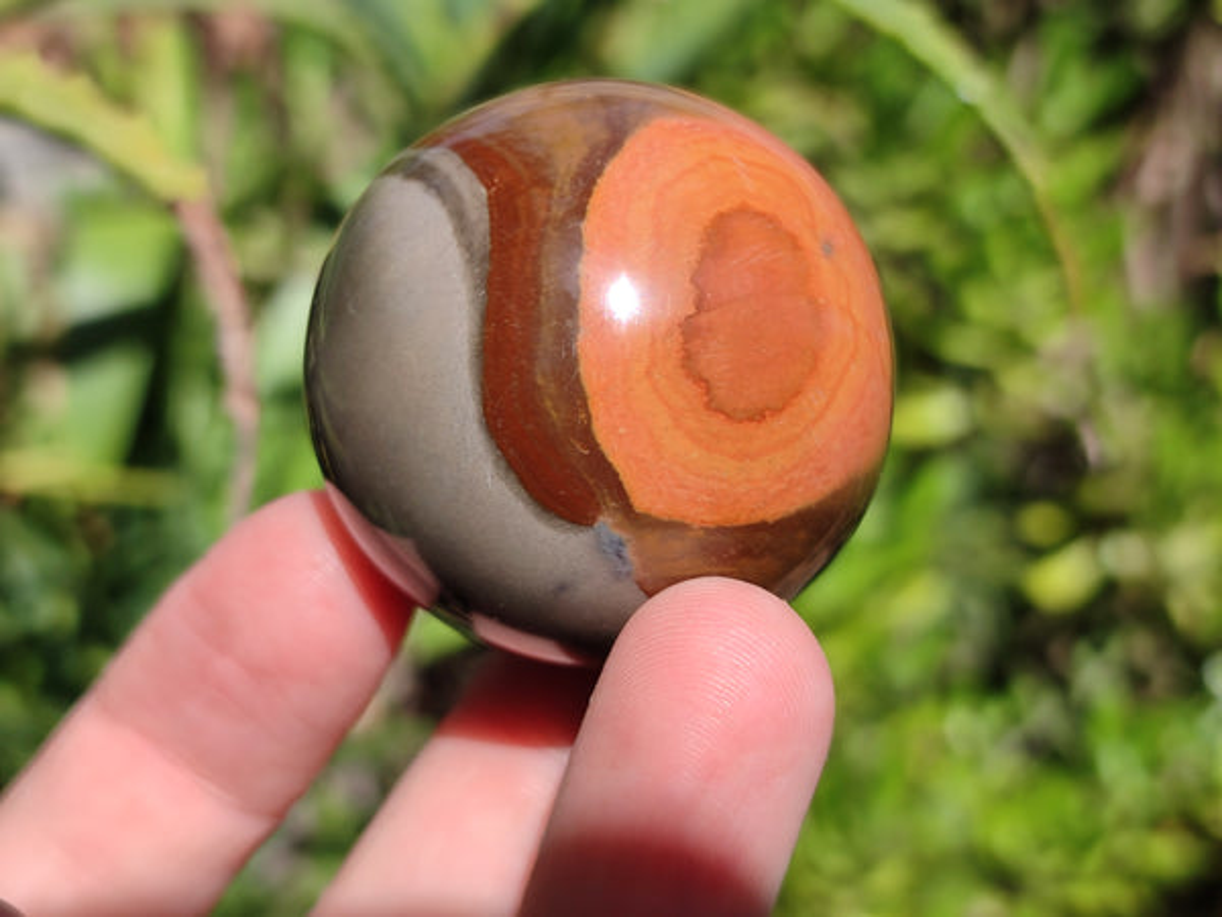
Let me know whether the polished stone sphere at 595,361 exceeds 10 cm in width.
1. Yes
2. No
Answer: 2
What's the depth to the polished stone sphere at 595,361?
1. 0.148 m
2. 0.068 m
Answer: 1
